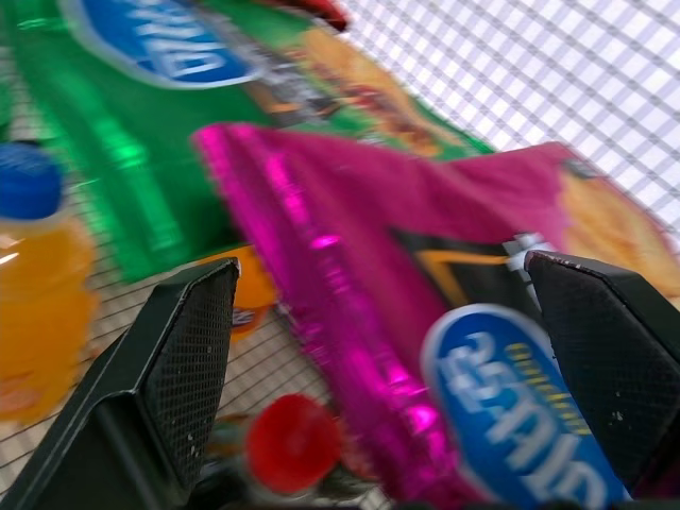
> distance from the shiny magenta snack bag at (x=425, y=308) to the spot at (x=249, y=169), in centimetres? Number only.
5.1
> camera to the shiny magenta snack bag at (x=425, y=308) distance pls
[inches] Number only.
3.9
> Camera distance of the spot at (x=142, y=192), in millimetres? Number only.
79
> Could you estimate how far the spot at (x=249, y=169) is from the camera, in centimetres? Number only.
9.1
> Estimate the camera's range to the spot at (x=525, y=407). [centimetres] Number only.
9.6
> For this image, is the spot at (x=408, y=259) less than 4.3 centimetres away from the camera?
Nope
